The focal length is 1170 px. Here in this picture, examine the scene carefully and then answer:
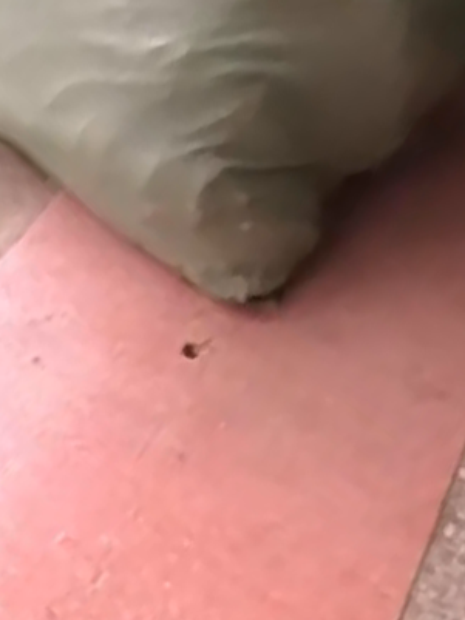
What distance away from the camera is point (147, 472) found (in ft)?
3.54

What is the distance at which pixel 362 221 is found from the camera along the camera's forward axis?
127.2 cm

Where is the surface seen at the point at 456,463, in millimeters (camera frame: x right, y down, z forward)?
(221, 152, 1144)

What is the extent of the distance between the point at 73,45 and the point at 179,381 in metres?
0.34

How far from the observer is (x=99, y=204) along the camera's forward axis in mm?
1206

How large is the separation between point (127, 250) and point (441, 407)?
1.197ft

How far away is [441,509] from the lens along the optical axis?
110.6 cm

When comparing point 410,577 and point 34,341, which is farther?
point 34,341

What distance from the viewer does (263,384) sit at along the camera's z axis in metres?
1.16

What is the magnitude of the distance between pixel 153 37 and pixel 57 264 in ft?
0.89

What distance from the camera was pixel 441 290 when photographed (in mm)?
1286

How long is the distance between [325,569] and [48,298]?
1.297 ft

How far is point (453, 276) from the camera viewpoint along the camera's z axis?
1.30 m

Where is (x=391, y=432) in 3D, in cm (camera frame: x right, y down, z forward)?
(16.1, 12.4, 117.7)

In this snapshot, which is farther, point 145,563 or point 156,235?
point 156,235

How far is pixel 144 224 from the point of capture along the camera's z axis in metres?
1.18

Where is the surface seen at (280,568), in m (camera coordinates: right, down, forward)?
(0.042, 0.226, 1.032)

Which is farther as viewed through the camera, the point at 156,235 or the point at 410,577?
the point at 156,235

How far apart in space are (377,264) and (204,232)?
8.71 inches

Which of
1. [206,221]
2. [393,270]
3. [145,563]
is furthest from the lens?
[393,270]

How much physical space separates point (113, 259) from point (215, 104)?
8.65 inches

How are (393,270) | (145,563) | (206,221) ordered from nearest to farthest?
(145,563)
(206,221)
(393,270)

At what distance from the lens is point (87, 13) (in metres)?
1.10
